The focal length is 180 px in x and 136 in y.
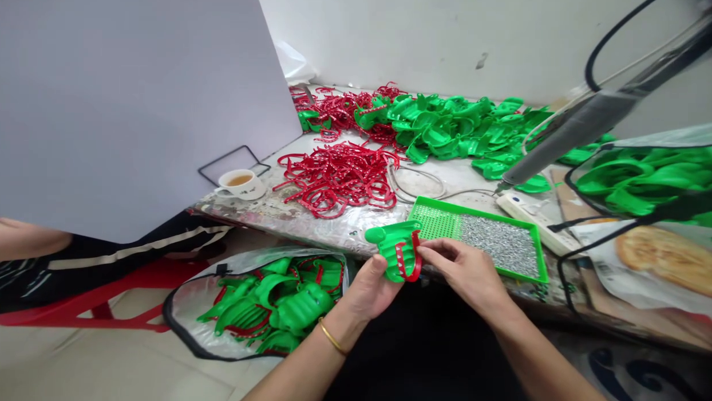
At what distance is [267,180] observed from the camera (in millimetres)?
506

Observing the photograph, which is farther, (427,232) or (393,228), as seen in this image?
(427,232)

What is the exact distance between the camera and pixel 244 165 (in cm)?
50.7

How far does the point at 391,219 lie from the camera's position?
1.353 ft

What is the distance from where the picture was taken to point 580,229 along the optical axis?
13.80 inches

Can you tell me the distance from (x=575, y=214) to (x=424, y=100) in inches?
23.82

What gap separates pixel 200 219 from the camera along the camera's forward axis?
59.0 centimetres

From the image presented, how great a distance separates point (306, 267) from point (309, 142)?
0.546 metres

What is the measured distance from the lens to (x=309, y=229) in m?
0.403

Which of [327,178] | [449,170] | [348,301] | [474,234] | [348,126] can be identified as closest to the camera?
[348,301]

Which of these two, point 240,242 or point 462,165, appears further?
point 240,242

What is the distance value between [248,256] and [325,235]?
0.872 feet

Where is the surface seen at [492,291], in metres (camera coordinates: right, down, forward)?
(0.148, 0.130, 0.190)

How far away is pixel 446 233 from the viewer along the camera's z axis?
37.6cm

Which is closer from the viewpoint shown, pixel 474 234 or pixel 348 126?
pixel 474 234

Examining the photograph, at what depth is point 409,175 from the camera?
52.3 cm

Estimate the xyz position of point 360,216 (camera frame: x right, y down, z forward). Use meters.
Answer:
(0.011, 0.049, 0.421)

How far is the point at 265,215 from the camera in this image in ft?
1.400

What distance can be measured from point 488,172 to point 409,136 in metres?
0.287

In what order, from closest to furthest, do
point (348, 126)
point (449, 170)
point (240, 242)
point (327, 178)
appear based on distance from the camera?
point (327, 178), point (449, 170), point (348, 126), point (240, 242)

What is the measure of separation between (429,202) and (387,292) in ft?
0.864

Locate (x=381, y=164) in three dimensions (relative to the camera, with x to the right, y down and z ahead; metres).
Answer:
(0.075, -0.136, 0.513)

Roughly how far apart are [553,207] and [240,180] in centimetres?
78.1
